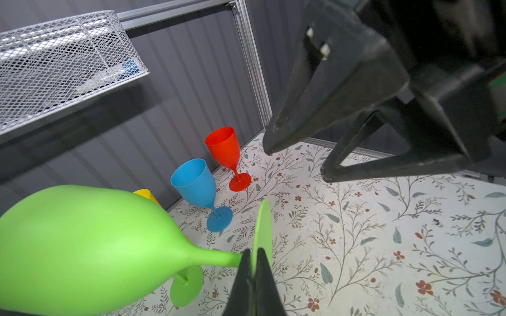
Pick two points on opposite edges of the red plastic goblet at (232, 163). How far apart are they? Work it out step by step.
True size ≈ 18.5 cm
Opposite edges: (216, 130), (245, 188)
Size in pixels = √((245 - 216)² + (188 - 130)²) = 65 px
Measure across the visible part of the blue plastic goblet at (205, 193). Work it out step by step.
True size ≈ 18.5 cm
Opposite edges: (182, 165), (229, 223)
Size in pixels = √((229 - 182)² + (223 - 165)²) = 75 px
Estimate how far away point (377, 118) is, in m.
0.136
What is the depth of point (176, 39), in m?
0.504
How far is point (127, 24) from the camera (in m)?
0.408
